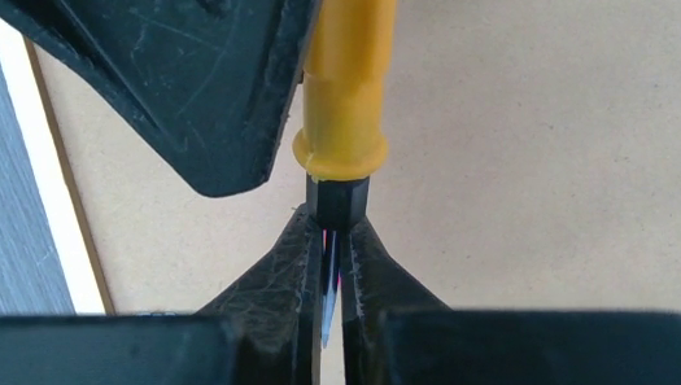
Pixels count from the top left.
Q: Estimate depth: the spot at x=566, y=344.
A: The spot at x=566, y=344 is at a depth of 3.4 centimeters.
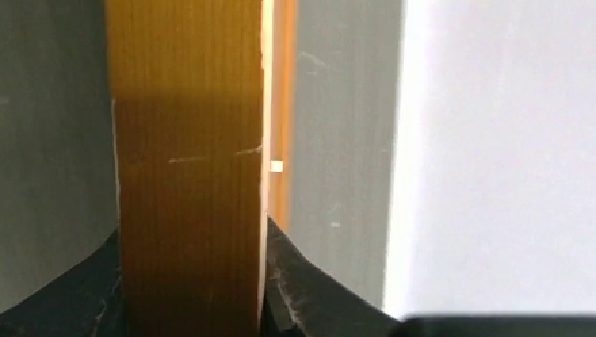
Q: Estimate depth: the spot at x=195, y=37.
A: The spot at x=195, y=37 is at a depth of 8.1 centimeters.
